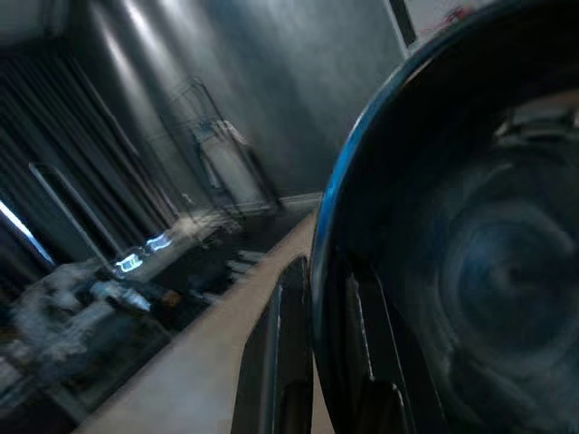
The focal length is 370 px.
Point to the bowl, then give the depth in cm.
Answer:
[470, 272], 12.6 cm

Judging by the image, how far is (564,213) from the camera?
0.403 feet

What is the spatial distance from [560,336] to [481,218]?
0.153ft

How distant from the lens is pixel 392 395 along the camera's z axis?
0.205 feet

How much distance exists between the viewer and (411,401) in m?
0.061

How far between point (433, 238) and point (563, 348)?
0.183 feet

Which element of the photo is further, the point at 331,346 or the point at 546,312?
the point at 546,312

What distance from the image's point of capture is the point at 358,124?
8.3cm

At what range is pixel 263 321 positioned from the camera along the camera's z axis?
7.5cm

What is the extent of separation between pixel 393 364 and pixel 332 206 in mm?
35

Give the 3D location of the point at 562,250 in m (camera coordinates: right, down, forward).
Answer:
(0.091, 0.012, 0.123)

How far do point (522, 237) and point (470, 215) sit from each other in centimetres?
1.9

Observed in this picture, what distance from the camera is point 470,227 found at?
126 mm

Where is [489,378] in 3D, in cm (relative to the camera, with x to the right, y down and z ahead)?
(6.5, 5.4, 12.0)

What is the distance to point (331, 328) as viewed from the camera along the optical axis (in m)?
0.080

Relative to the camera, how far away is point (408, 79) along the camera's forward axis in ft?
0.274

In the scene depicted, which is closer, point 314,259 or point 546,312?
point 314,259
